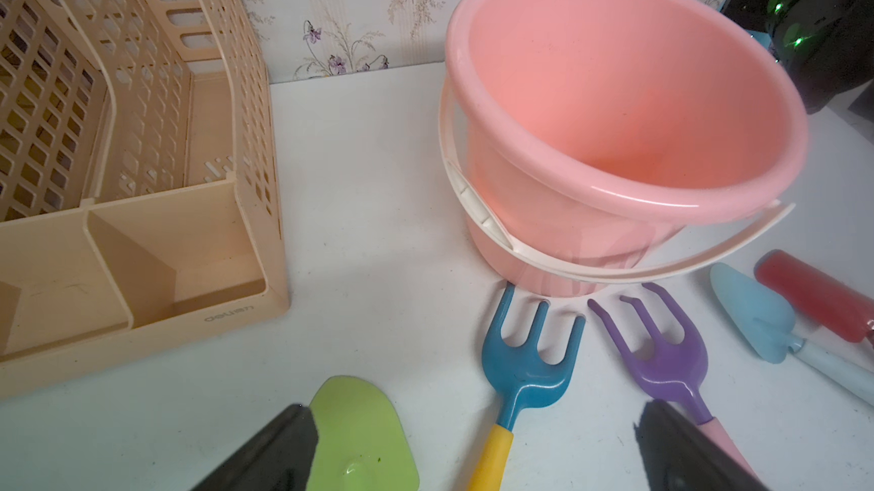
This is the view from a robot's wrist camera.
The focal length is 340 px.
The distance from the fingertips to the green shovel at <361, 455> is 18.5 cm.
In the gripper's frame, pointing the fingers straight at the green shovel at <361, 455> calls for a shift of 8.0 cm left and 14.7 cm down.
